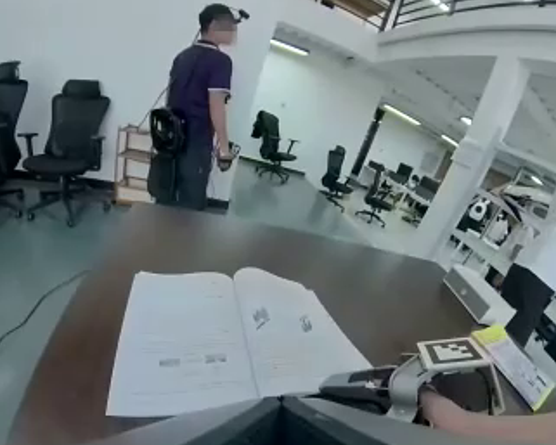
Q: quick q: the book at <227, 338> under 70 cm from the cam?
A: Yes.
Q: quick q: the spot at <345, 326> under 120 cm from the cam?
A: Yes.
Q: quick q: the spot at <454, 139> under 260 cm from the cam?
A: No.
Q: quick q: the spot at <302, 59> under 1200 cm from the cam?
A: Yes.
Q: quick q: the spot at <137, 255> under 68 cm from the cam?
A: Yes.
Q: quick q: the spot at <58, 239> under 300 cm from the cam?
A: Yes.
